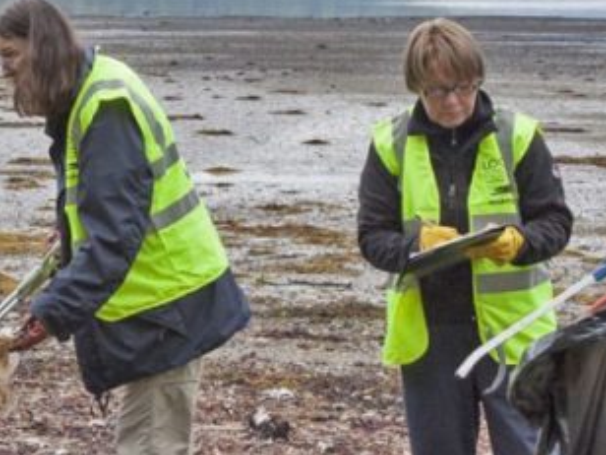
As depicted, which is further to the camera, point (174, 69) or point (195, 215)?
point (174, 69)

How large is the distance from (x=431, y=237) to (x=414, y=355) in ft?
1.14

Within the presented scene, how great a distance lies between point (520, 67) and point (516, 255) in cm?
4368

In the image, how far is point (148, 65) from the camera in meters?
47.7

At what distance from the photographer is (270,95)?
37111 millimetres

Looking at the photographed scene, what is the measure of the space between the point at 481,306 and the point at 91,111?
120 cm

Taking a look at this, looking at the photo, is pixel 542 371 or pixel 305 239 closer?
pixel 542 371

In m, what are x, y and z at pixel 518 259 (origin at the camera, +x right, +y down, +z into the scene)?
(0.57, 0.08, 5.77)

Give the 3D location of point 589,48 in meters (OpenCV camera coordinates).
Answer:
(8.03, -5.06, 61.17)

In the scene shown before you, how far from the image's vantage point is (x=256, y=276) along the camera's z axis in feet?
51.9

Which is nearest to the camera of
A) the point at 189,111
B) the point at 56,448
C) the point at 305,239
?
the point at 56,448

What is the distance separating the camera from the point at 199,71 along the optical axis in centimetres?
4529

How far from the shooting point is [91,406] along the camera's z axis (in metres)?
9.80

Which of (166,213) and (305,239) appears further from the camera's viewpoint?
(305,239)

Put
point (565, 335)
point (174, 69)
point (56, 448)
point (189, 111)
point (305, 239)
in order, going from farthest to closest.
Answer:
point (174, 69)
point (189, 111)
point (305, 239)
point (56, 448)
point (565, 335)

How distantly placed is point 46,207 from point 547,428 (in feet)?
49.0

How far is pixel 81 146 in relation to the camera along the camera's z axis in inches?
221

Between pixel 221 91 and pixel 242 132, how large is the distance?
944 cm

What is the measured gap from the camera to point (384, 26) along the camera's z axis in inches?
3151

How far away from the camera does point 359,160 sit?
25.1 m

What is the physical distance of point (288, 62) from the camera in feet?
165

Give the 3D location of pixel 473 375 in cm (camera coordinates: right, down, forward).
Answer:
(47, 41, 595)

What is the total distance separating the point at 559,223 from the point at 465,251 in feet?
1.18
